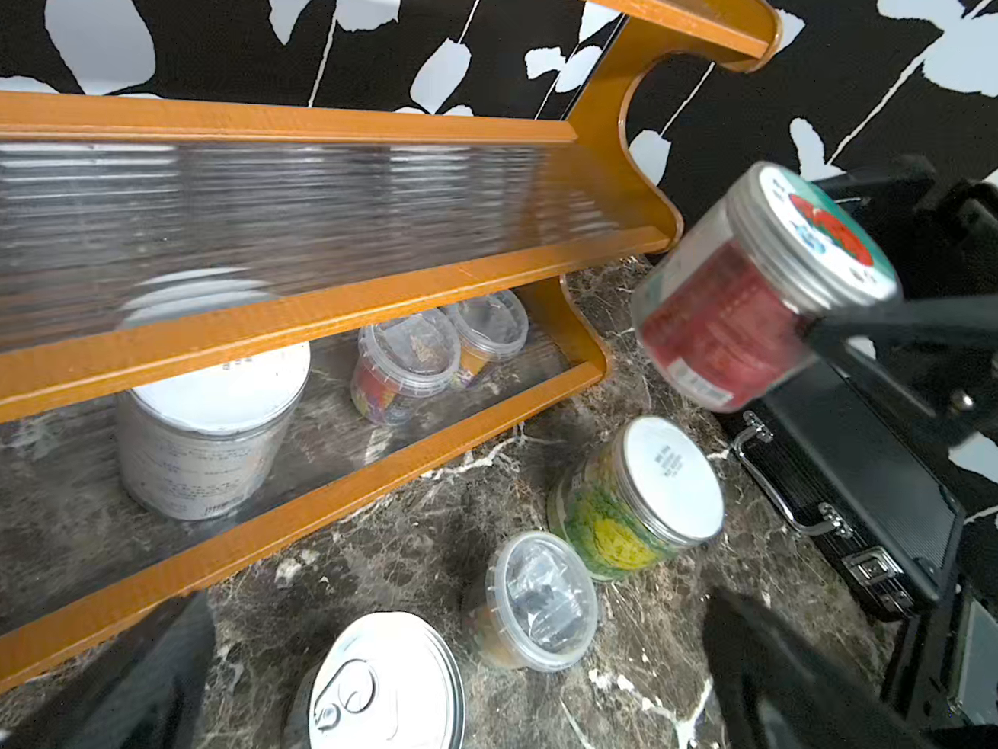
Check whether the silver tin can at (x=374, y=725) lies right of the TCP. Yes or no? No.
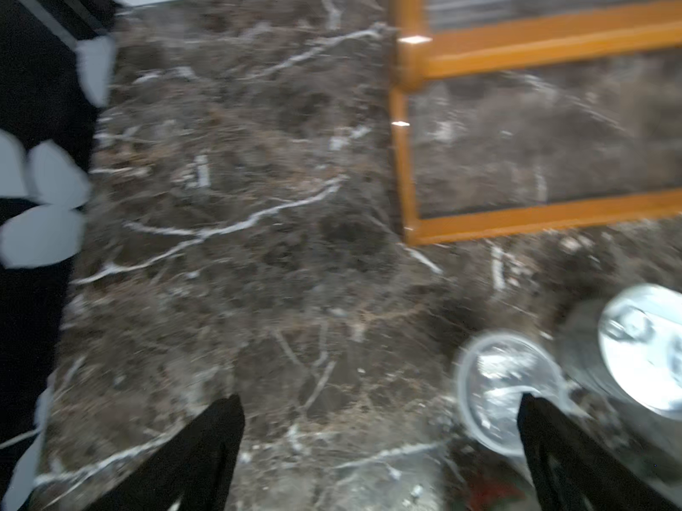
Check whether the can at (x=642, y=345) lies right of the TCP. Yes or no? Yes.
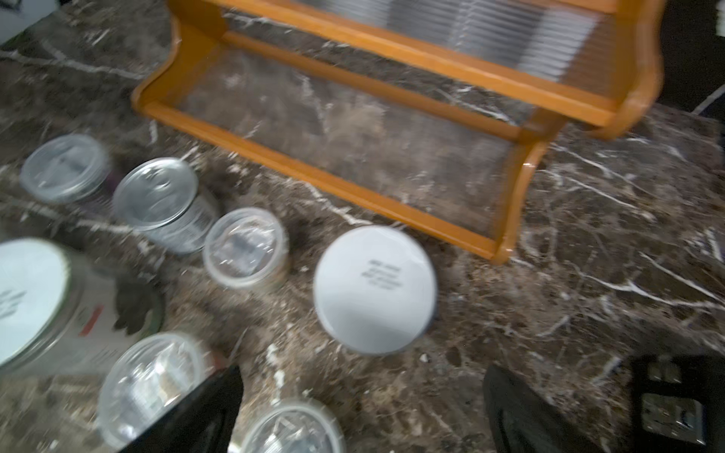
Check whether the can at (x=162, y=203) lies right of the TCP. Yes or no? No.
